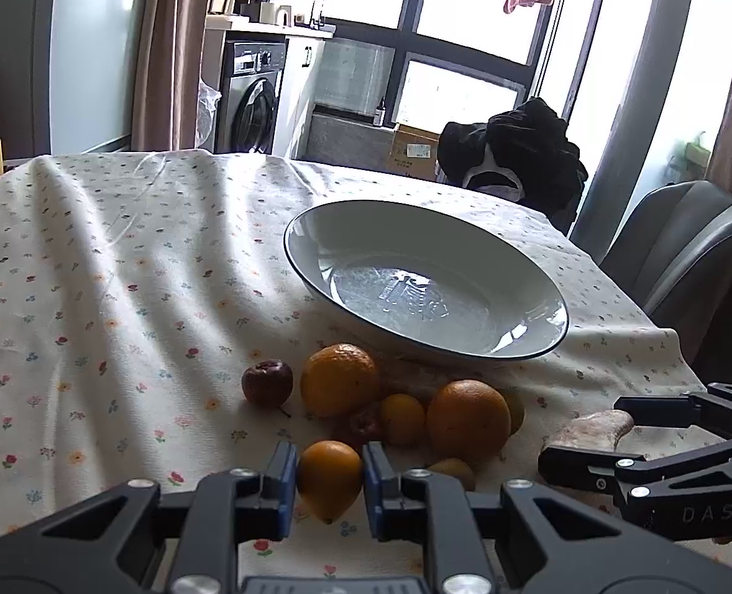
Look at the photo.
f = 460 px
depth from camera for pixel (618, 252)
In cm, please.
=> 123.7cm.
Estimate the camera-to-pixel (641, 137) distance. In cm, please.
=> 113.7cm.
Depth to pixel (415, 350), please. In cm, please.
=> 24.3cm.
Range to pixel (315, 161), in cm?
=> 294.4cm.
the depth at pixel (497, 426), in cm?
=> 21.2cm.
